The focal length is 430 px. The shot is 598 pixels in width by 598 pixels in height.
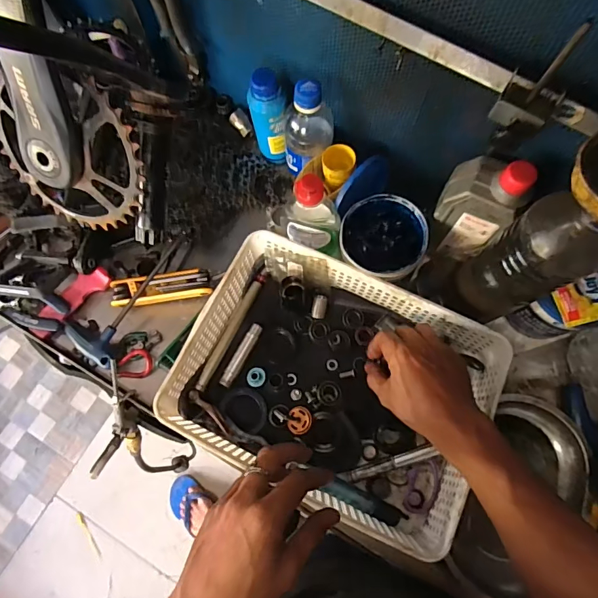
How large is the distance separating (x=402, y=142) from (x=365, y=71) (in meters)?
0.096

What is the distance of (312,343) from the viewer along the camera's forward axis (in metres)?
0.544

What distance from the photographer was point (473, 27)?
36.0 cm

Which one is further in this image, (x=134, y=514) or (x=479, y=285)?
(x=134, y=514)

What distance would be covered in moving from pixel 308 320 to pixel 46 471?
3.907 feet

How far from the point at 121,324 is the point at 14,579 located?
3.751 ft

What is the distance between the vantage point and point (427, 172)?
1.735 feet

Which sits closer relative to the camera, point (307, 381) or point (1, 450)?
point (307, 381)

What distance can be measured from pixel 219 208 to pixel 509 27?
0.383m

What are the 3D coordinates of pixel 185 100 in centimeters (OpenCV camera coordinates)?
(-16.6, -29.1, 62.6)

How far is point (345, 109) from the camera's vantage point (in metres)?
0.510

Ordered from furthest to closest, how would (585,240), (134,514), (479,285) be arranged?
(134,514) > (479,285) > (585,240)

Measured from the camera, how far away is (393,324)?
1.751 ft

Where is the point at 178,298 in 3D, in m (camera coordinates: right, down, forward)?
(-0.158, 0.000, 0.561)

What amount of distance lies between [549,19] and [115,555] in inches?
58.99

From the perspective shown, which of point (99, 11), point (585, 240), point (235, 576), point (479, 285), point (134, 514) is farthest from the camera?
point (134, 514)

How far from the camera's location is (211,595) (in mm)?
301

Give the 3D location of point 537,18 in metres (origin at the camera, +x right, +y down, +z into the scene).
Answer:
(0.188, -0.222, 0.338)

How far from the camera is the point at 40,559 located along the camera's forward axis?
122.3 cm

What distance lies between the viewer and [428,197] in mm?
546

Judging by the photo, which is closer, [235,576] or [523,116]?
[235,576]

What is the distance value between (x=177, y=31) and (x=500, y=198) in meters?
0.424

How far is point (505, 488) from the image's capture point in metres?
0.369
